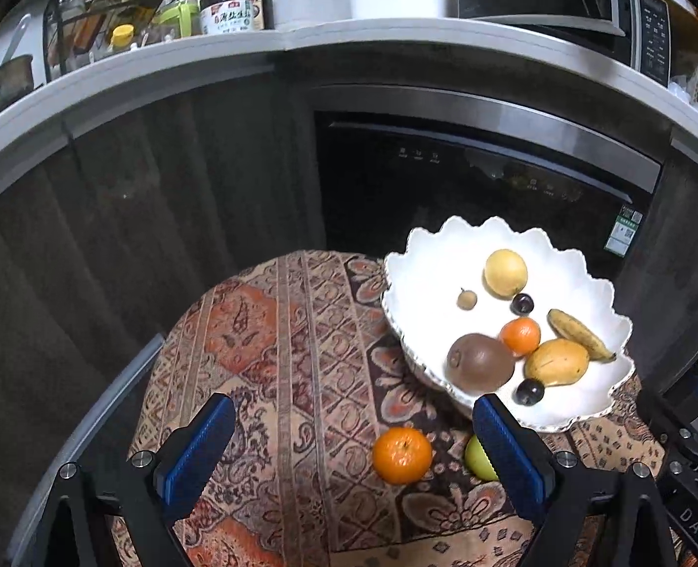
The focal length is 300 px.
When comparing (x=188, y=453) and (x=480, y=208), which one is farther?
(x=480, y=208)

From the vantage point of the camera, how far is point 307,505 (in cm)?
19.2

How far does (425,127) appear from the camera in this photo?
0.430 m

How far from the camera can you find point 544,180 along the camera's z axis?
0.374 meters

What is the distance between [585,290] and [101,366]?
0.653 m

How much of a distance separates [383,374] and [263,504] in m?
0.168

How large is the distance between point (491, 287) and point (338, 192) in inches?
14.33

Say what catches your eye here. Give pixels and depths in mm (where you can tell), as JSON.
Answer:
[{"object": "green fruit", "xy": [478, 459]}, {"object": "round table", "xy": [278, 330], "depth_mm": 335}, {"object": "white scalloped bowl", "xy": [422, 267], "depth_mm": 341}, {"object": "kiwi", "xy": [480, 362], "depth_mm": 229}]

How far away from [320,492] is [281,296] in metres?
0.240

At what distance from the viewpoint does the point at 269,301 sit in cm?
37.1

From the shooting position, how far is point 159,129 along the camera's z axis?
0.302 meters

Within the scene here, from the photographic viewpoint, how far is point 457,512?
0.179 metres

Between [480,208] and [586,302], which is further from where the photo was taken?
[480,208]

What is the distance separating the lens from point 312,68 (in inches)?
17.27

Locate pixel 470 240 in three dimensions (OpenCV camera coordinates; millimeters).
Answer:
(157, -57, 370)

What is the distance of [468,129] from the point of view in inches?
15.56

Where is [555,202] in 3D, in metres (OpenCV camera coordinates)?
(0.319, -0.134, 0.383)

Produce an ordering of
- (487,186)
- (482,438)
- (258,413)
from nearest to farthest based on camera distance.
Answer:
(482,438) → (258,413) → (487,186)
